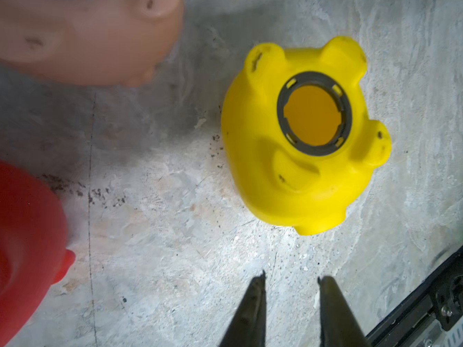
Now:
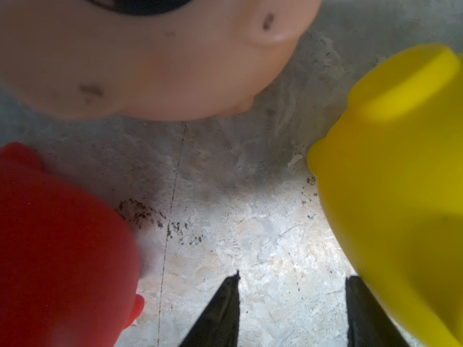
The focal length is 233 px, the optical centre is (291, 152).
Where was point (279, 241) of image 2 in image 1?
[197, 190]
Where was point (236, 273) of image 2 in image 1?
[162, 223]
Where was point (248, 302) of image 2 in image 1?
[177, 246]
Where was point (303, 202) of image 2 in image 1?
[212, 156]
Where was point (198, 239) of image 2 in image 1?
[122, 200]
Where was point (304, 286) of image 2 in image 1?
[223, 222]
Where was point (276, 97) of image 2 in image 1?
[177, 74]
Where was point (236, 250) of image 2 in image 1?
[159, 204]
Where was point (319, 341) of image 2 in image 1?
[242, 264]
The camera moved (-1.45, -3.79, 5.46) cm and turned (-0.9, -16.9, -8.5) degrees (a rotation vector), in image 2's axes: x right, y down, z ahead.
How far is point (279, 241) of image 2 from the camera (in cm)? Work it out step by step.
Match in image 1: (197, 190)
Lens distortion: small, but non-square pixels can throw off triangulation
Depth by eye ≈ 15.9 cm
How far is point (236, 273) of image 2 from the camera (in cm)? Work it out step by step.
Match in image 1: (162, 223)
Lens distortion: small, but non-square pixels can throw off triangulation
Depth by eye ≈ 15.8 cm
